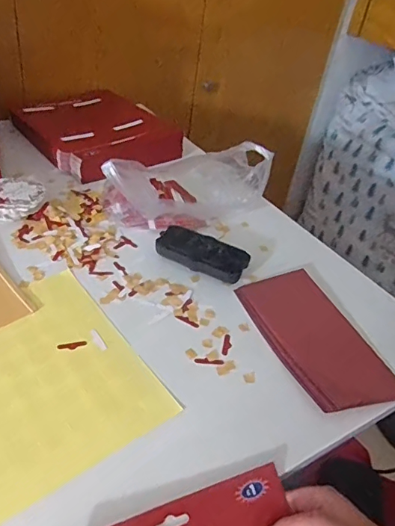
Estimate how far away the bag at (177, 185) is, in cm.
62.8
